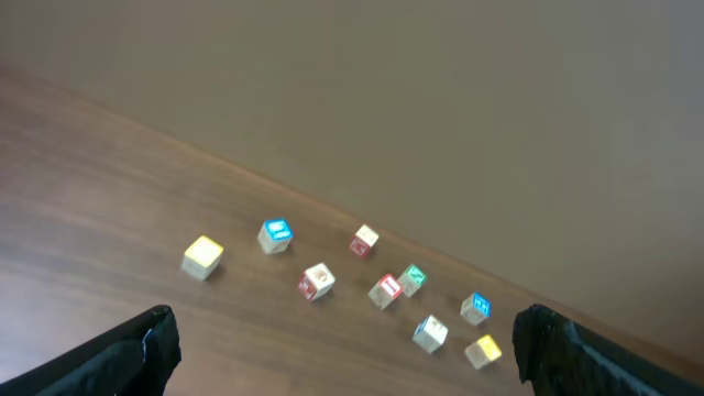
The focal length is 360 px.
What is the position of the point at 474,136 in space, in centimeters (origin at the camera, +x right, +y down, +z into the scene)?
(16.4, -8.4, 48.6)

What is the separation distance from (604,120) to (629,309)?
0.433m

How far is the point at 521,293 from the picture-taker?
64.2 cm

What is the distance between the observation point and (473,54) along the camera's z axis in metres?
0.421

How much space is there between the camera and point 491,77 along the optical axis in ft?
1.429

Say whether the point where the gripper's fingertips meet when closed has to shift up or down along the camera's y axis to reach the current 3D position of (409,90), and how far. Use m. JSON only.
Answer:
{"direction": "up", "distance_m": 0.171}

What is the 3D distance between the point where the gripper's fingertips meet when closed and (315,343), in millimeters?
335

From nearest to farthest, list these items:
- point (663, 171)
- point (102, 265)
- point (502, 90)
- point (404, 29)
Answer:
point (102, 265), point (404, 29), point (502, 90), point (663, 171)

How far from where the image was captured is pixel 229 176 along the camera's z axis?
0.520m

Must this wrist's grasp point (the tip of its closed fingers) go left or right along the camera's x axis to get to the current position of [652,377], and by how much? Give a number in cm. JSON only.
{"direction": "right", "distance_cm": 5.1}

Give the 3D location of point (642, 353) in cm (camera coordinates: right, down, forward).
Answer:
(56.1, 30.1, 68.6)

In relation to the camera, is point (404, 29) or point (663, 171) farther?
point (663, 171)

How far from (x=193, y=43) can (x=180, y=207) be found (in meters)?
0.205

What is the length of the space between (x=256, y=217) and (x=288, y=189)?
0.084 metres

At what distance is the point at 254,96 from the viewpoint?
478 millimetres

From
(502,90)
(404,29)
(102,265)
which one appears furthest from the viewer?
(502,90)

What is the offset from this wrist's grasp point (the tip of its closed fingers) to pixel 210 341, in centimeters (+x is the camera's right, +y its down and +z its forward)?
(-14.2, 10.8, 25.8)

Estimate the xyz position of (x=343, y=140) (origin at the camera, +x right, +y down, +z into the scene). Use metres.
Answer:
(-0.015, -0.083, 0.508)

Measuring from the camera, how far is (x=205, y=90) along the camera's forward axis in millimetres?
479

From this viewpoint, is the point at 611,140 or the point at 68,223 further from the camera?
the point at 611,140

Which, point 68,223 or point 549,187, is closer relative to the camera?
point 68,223

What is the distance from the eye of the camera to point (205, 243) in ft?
1.279

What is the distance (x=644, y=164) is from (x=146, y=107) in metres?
0.699

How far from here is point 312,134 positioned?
0.506m

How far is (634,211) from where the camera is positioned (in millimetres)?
536

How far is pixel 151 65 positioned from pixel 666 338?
104.3 cm

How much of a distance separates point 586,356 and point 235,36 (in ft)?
1.537
